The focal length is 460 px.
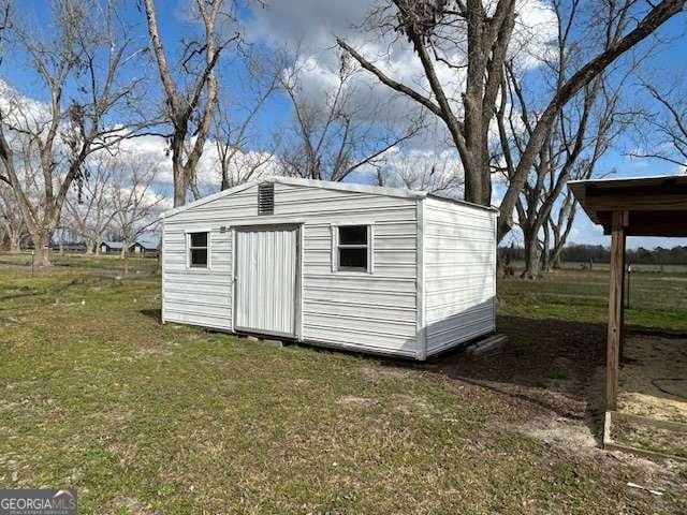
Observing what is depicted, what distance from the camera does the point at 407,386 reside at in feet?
18.5

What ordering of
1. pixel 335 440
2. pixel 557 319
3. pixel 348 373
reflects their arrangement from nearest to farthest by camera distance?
1. pixel 335 440
2. pixel 348 373
3. pixel 557 319

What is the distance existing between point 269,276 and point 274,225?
909 millimetres

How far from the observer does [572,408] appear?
490cm

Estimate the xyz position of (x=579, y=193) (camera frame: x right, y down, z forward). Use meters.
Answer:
(2.27, -0.61, 4.45)

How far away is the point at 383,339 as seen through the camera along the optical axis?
688cm

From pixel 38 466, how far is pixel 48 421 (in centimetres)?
105

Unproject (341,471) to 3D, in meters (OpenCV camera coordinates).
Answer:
(-0.01, 1.58, 3.41)

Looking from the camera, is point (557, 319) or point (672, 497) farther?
point (557, 319)

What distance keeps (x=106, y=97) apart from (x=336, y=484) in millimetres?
25137

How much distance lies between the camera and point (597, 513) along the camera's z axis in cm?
288

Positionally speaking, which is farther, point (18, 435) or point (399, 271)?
point (399, 271)

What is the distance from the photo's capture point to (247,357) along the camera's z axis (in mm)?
7109

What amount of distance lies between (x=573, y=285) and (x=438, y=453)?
750 inches

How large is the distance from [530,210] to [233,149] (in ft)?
57.8

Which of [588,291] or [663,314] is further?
[588,291]

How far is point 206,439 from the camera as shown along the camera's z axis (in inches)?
155

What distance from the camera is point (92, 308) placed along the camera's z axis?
40.5ft

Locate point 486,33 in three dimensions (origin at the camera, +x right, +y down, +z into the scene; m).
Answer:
(3.48, -5.43, 11.22)

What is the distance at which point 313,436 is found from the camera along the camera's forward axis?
4055mm

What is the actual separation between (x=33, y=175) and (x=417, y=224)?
4297cm

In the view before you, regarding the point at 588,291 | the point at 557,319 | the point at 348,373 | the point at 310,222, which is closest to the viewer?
the point at 348,373

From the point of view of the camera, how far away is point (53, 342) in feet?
25.7
